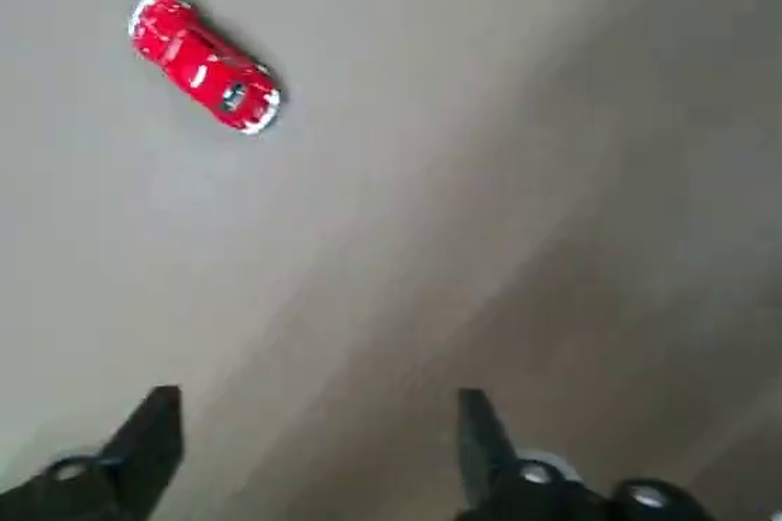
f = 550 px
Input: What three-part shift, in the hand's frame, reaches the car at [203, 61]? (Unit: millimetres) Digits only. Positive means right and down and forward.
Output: (-94, -133, 227)
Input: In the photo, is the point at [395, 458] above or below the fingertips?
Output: below
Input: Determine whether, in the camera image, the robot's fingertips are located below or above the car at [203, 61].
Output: below
